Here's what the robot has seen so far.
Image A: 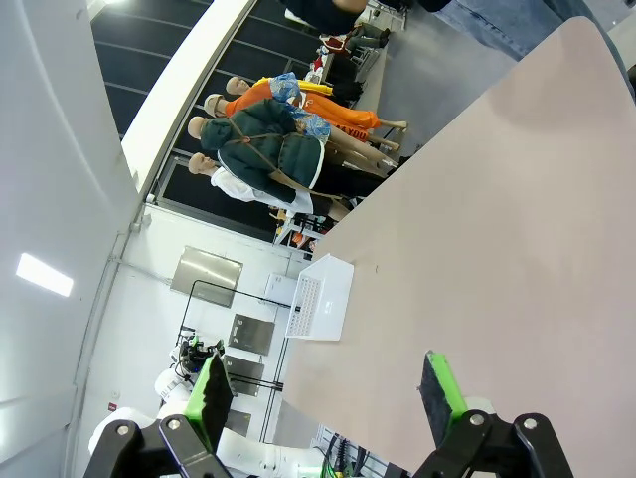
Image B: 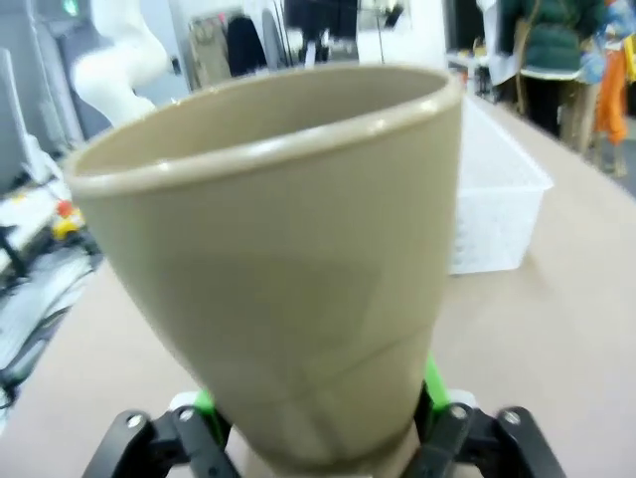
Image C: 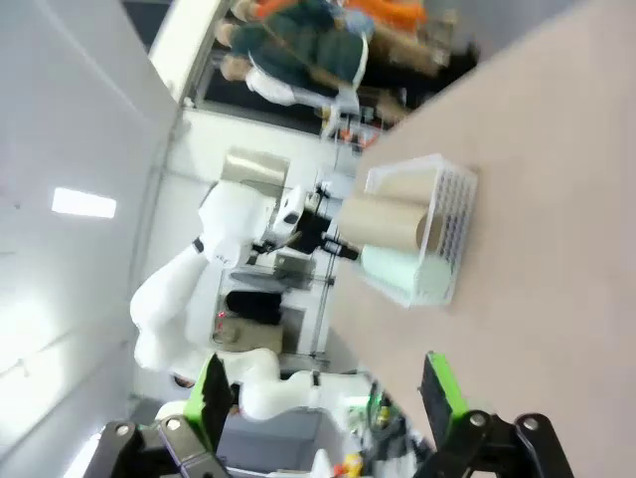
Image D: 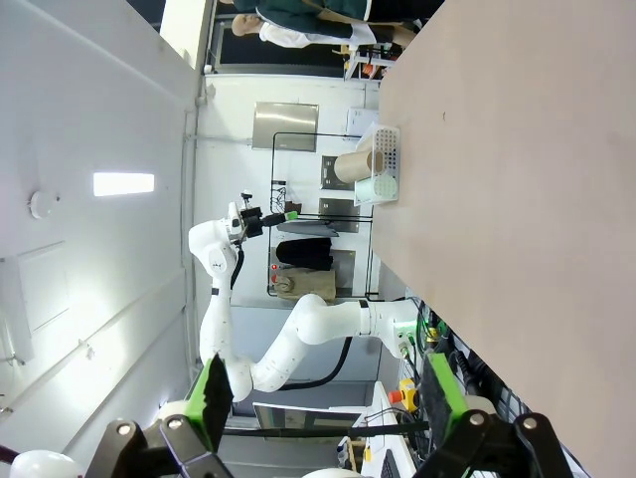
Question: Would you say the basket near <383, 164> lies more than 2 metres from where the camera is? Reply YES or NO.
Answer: NO.

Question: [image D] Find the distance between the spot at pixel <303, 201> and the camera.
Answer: ~4.15 metres.

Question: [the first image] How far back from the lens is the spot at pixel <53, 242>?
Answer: ~2.14 metres.

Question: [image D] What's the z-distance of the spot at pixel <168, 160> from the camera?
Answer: ~3.33 metres.

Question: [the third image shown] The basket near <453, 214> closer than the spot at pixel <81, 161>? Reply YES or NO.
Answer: YES.

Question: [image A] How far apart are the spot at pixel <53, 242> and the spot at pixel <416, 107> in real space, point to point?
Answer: ~3.17 metres.

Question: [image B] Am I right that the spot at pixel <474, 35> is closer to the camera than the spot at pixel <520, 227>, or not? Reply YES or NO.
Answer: NO.

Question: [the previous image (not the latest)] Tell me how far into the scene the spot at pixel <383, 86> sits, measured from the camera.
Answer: ~1.94 metres.

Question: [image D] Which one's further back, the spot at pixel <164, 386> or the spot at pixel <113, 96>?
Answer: The spot at pixel <164, 386>.

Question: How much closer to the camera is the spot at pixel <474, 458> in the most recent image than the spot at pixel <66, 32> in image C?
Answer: 1.26 metres.

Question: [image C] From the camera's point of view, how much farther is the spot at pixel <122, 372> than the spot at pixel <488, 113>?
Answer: ~3.11 metres.

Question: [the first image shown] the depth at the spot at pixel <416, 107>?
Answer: ~2.95 metres.

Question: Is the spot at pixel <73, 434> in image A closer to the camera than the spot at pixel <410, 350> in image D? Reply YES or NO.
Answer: NO.

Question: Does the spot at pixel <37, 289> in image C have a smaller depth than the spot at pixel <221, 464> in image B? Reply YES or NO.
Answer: NO.

